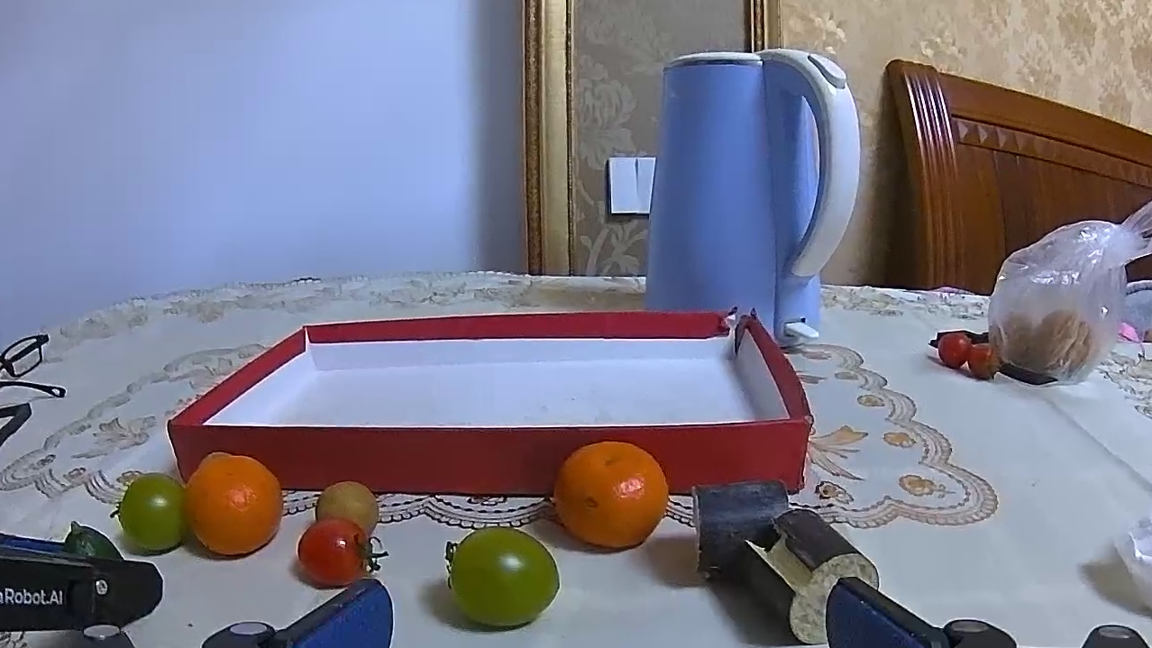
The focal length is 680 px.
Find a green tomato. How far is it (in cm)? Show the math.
Pixel: (504, 577)
Opposite edges: (447, 578), (559, 578)
Size in the image = 559 − 447 = 112 px
Actual size ≈ 3.6 cm
Depth = focal length × actual size / size in the image = 680 × 3.6 / 112 = 21.9 cm
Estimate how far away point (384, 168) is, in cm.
102.4
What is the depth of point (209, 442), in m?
0.289
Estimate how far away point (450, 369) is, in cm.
45.0
